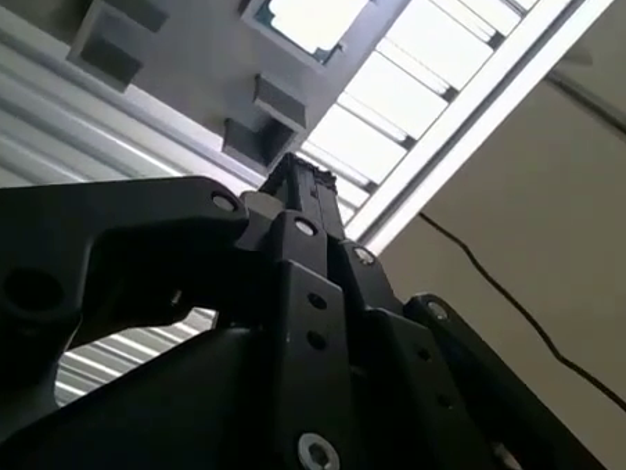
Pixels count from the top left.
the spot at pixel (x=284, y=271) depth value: 3.8 in
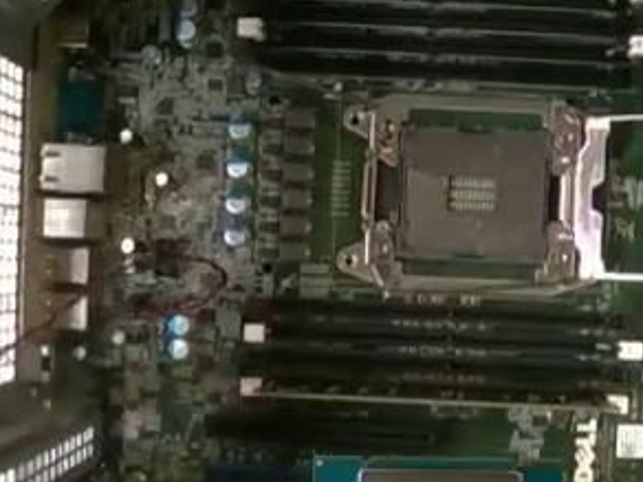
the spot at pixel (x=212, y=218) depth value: 13.7 in
